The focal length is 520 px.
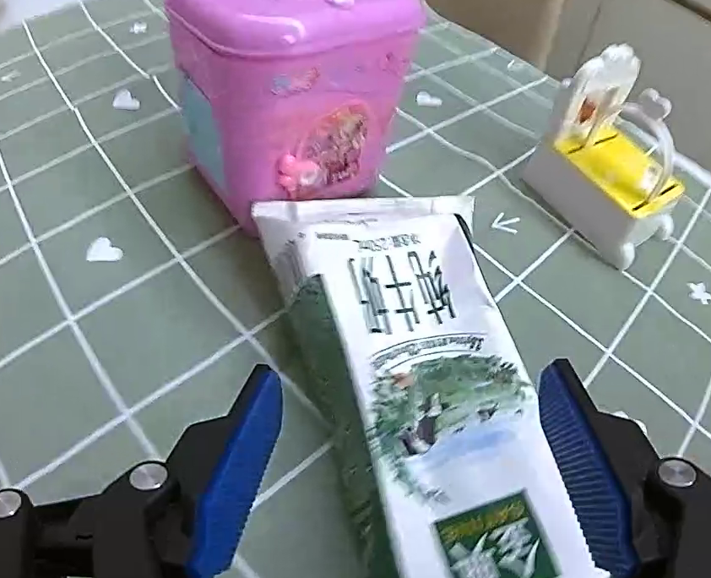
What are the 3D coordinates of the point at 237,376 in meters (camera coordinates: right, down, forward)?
(-0.039, 0.029, 0.168)

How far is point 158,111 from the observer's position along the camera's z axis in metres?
0.251

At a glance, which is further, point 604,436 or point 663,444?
point 663,444

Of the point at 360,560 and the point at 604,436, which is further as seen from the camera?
the point at 360,560

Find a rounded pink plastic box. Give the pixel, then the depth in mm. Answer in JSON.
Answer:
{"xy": [291, 82], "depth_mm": 150}

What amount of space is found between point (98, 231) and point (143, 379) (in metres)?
0.073

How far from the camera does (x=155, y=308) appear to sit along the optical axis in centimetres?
18.0

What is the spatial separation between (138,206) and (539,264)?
0.176 m

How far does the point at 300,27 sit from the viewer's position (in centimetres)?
14.0

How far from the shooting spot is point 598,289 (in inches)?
8.27

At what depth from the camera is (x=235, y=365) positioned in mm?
170

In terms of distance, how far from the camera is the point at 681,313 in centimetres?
20.7

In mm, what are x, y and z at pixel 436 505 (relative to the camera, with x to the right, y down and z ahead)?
(19, 53, 118)

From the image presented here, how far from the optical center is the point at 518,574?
0.107 meters

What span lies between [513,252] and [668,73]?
0.848m

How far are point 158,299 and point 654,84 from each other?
974 mm

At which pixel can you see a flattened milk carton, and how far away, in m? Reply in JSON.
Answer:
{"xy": [439, 428], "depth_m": 0.131}

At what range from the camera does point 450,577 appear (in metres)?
0.107

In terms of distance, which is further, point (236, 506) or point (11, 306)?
point (11, 306)
